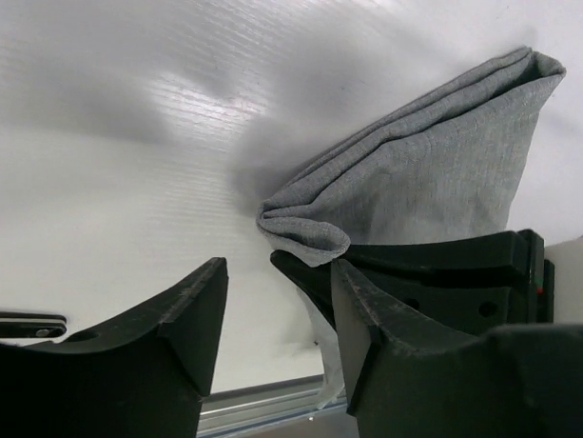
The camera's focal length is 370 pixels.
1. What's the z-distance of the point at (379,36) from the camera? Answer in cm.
The point at (379,36) sits about 17.5 cm away.
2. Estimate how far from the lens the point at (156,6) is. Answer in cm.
That's 13.2 cm.
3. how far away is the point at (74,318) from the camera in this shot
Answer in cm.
It's about 21.8 cm away.
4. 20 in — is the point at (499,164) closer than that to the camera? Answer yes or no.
Yes
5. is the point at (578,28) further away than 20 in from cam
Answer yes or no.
No
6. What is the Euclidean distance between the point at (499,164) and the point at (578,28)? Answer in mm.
Just about 91 mm.
